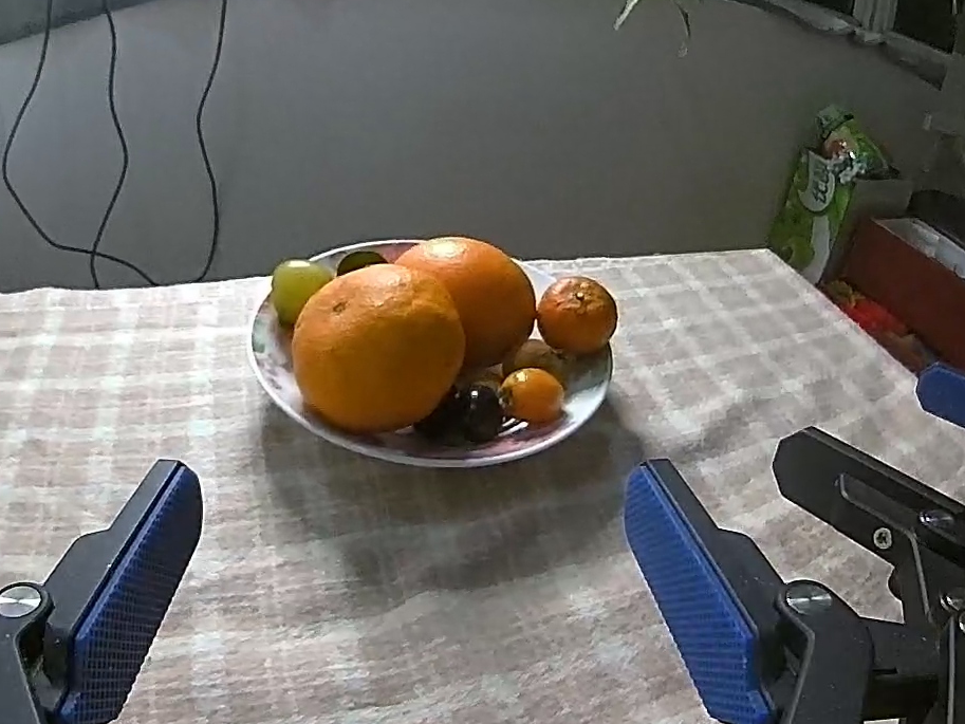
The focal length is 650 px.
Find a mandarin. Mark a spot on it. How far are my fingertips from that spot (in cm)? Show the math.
Where the fingertips would meet: pixel (413, 463), depth ≈ 13.1 cm
Mandarin: pixel (577, 313), depth ≈ 29.4 cm
Forward = object depth − fingertip depth = 29.4 − 13.1 = 16.3 cm
Right of the fingertips ≈ 7.5 cm
Down from the fingertips ≈ -2.6 cm
Distance = √(forward² + right² + down²) = √(16.3² + 7.5² + (-2.6)²) = 18.1 cm
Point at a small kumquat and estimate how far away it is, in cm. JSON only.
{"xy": [532, 393], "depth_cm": 27.1}
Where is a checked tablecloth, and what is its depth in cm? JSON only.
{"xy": [2, 437], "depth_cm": 26.6}
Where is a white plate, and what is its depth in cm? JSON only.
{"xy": [586, 410], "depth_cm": 27.4}
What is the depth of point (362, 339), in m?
0.241
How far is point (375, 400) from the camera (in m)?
0.242
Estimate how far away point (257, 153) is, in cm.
64.1
